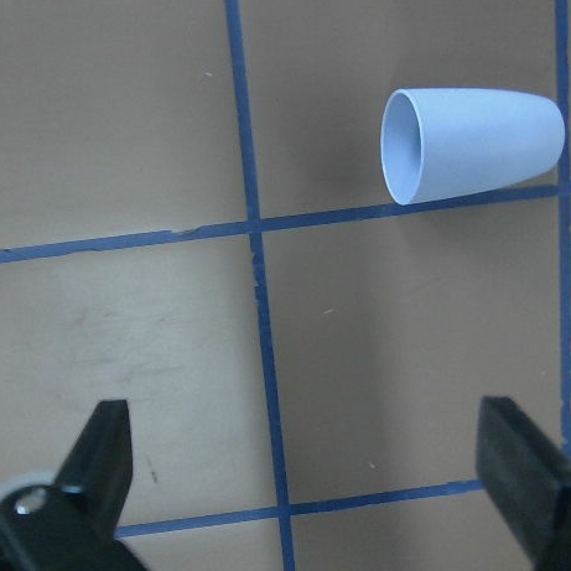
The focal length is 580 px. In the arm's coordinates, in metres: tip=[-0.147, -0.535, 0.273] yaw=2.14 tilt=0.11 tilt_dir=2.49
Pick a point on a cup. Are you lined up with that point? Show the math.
Cup: at (453, 143)
Where the gripper would land: (245, 260)
Offset right in the picture ≈ 0.131 m
Offset up in the picture ≈ 0.082 m
Picture right, in the arm's axes = (cos(yaw), sin(yaw)) = (cos(2.14), sin(2.14)) = (-0.539, 0.842)
Picture up, in the arm's axes = (-sin(yaw), cos(yaw)) = (-0.842, -0.539)
Move = offset right · picture right + offset up · picture up = 0.131 · (-0.539, 0.842) + 0.082 · (-0.842, -0.539) = (-0.140, 0.066) m
Target = tip + move = (-0.147, -0.535) + (-0.140, 0.066) = (-0.287, -0.469) m
Length of the move = √((-0.140)² + 0.066²) = 0.155 m
Lined up (within 0.02 m)? 0.155 ≥ 0.02, so no
